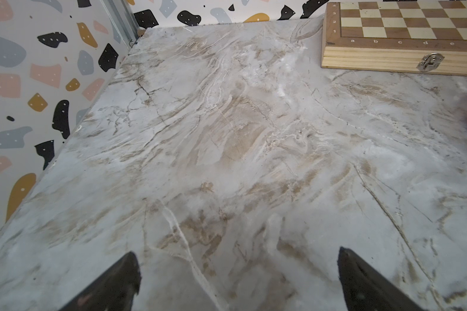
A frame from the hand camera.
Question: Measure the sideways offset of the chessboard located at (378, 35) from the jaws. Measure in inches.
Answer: 6.8 inches right

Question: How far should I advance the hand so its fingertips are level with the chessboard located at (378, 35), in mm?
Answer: 217 millimetres

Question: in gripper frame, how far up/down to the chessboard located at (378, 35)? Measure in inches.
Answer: 3.7 inches up

